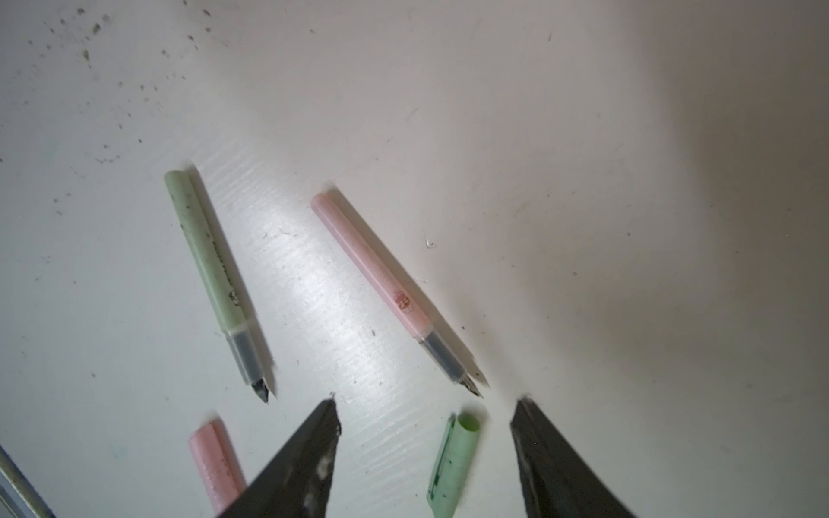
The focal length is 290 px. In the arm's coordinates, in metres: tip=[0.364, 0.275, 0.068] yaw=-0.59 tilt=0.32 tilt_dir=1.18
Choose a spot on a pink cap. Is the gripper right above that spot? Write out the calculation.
Pink cap: pixel (215, 466)
Going straight down, the gripper lands at: (428, 345)
Offset right in the picture ≈ -0.125 m
Offset up in the picture ≈ -0.076 m
Picture right, in the arm's axes = (cos(yaw), sin(yaw)) = (cos(-0.59), sin(-0.59)) = (0.831, -0.556)
Picture up, in the arm's axes = (-sin(yaw), cos(yaw)) = (0.556, 0.831)
Move = offset right × picture right + offset up × picture up = -0.125 × (0.831, -0.556) + (-0.076) × (0.556, 0.831) = (-0.146, 0.006) m
New position = tip + move = (0.364, 0.275) + (-0.146, 0.006) = (0.218, 0.281) m
Distance to move = √((-0.146)² + 0.006²) = 0.146 m
Lined up (within 0.02 m)? 0.146 ≥ 0.02, so no
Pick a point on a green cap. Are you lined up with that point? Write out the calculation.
Green cap: pixel (450, 466)
Going straight down, the gripper lands at: (428, 345)
Offset right in the picture ≈ 0.011 m
Offset up in the picture ≈ -0.062 m
Picture right, in the arm's axes = (cos(yaw), sin(yaw)) = (cos(-0.59), sin(-0.59)) = (0.831, -0.556)
Picture up, in the arm's axes = (-sin(yaw), cos(yaw)) = (0.556, 0.831)
Move = offset right × picture right + offset up × picture up = 0.011 × (0.831, -0.556) + (-0.062) × (0.556, 0.831) = (-0.025, -0.058) m
New position = tip + move = (0.364, 0.275) + (-0.025, -0.058) = (0.339, 0.217) m
Distance to move = √((-0.025)² + (-0.058)²) = 0.063 m
Lined up (within 0.02 m)? 0.063 ≥ 0.02, so no
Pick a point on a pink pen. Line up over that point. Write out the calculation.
Pink pen: pixel (372, 269)
Going straight down, the gripper lands at: (428, 345)
Offset right in the picture ≈ -0.027 m
Offset up in the picture ≈ 0.035 m
Picture right, in the arm's axes = (cos(yaw), sin(yaw)) = (cos(-0.59), sin(-0.59)) = (0.831, -0.556)
Picture up, in the arm's axes = (-sin(yaw), cos(yaw)) = (0.556, 0.831)
Move = offset right × picture right + offset up × picture up = -0.027 × (0.831, -0.556) + 0.035 × (0.556, 0.831) = (-0.003, 0.044) m
New position = tip + move = (0.364, 0.275) + (-0.003, 0.044) = (0.361, 0.319) m
Distance to move = √((-0.003)² + 0.044²) = 0.044 m
Already lined up (within 0.02 m)? 0.044 ≥ 0.02, so no
